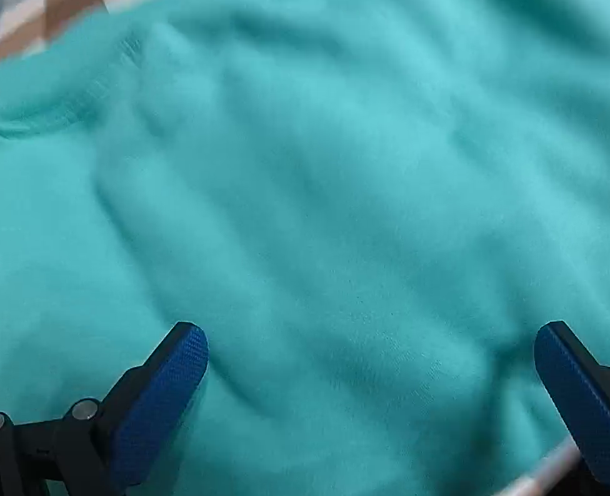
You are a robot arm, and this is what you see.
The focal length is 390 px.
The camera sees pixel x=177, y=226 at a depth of 120mm.
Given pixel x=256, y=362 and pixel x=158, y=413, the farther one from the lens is pixel x=256, y=362.
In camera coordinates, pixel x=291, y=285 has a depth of 115mm.
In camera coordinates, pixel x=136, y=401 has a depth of 78mm.
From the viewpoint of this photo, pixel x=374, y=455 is 102mm away.
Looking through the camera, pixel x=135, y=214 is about 122mm away.
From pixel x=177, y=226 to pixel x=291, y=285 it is 41mm.
